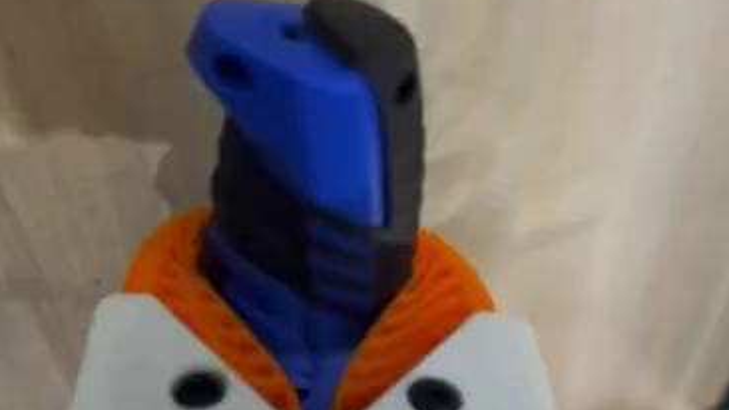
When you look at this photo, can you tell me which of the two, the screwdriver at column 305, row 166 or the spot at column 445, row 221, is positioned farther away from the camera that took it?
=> The spot at column 445, row 221 is further.
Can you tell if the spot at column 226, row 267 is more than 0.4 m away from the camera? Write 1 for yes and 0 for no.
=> 0
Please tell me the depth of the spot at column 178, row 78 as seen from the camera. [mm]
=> It's 193 mm away.
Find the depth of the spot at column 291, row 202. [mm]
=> It's 142 mm away.
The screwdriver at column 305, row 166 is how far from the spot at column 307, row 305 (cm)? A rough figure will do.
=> 3 cm
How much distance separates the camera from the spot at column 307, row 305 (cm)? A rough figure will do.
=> I'd say 15 cm.
